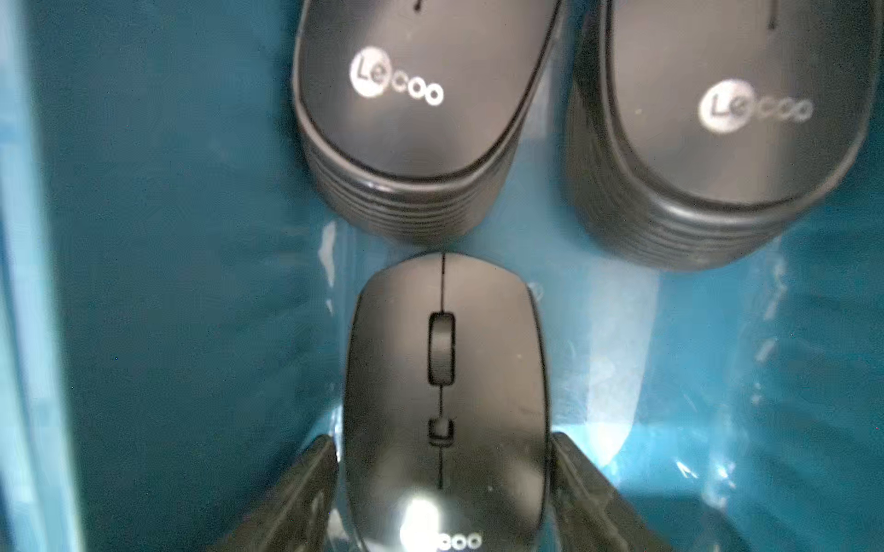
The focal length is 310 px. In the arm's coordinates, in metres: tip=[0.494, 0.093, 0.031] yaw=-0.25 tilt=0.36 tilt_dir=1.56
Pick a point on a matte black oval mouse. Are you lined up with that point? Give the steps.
Matte black oval mouse: at (443, 396)
Where the gripper would land: (441, 451)
Offset right in the image: about 0.001 m
Offset up in the image: about 0.024 m
Image right, in the arm's axes = (cos(yaw), sin(yaw)) = (cos(-0.25), sin(-0.25)) = (0.969, -0.247)
Image up, in the arm's axes = (-sin(yaw), cos(yaw)) = (0.247, 0.969)
Move = offset right * image right + offset up * image up = 0.001 * (0.969, -0.247) + 0.024 * (0.247, 0.969) = (0.007, 0.023) m
Goal = tip + move = (0.494, 0.093) + (0.007, 0.023) = (0.501, 0.116) m
Length of the move = sqrt(0.007^2 + 0.023^2) = 0.024 m
Lined up (within 0.02 m)? 0.024 >= 0.02, so no
